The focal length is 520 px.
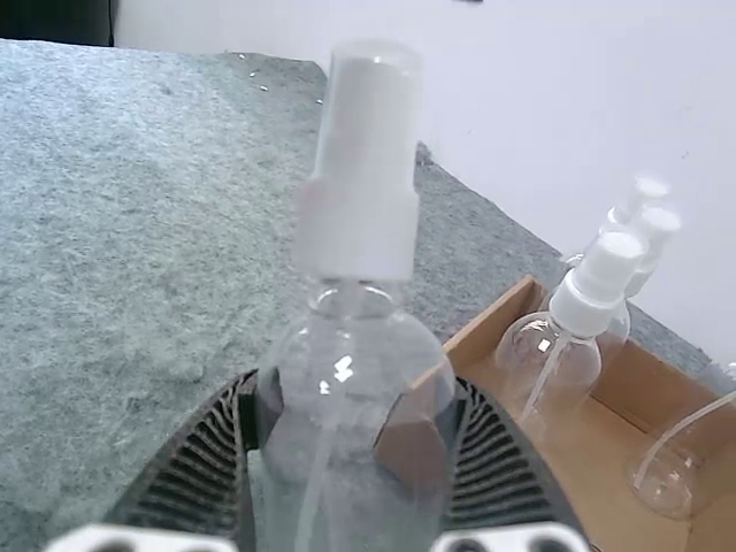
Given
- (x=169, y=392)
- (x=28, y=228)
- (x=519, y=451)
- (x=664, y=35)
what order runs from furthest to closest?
(x=664, y=35) > (x=28, y=228) > (x=169, y=392) > (x=519, y=451)

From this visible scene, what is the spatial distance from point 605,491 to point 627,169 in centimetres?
27.7

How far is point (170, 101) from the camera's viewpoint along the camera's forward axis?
0.497 m

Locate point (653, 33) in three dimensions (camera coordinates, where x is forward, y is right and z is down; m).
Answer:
(0.406, 0.215, -0.190)

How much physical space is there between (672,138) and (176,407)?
1.334 ft

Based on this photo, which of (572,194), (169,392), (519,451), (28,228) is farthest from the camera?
(572,194)

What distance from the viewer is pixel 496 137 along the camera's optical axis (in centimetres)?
52.5

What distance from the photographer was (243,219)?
38.0 cm

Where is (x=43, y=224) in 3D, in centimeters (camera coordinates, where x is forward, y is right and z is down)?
(31.5, -20.3, -3.2)

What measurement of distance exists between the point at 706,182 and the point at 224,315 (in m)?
0.372

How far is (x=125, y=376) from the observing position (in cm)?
24.8

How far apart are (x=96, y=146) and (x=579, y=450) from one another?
1.310 feet

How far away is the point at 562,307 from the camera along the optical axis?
203mm

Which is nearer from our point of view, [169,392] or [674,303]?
[169,392]

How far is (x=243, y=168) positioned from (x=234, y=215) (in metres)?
0.077

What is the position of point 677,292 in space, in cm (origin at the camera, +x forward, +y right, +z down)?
(43.9, 25.2, 1.3)

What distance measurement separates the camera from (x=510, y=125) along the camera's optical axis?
0.511m

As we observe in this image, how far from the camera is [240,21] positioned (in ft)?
2.624

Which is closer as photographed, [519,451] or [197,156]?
[519,451]

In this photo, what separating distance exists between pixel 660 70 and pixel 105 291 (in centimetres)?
42.7

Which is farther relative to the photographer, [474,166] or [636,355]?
[474,166]

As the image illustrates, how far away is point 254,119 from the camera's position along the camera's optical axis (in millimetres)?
526

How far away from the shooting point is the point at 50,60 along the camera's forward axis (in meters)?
0.499
